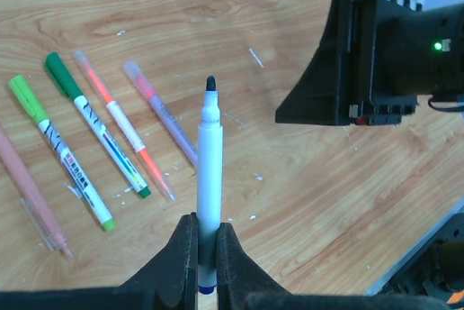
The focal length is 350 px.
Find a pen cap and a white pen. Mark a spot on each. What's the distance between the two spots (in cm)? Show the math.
Pen cap: at (20, 87), depth ~ 26.8 cm
White pen: at (209, 141), depth ~ 11.8 cm
Gap in the image plane ~ 15.8 cm
Depth gap = 26.8 - 11.8 = 15.0 cm
Distance = sqrt(gap in the image plane**2 + depth gap**2) = sqrt(15.8**2 + 15.0**2) = 21.8 cm
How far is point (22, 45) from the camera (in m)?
0.287
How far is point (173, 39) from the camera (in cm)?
35.8
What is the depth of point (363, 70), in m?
0.246
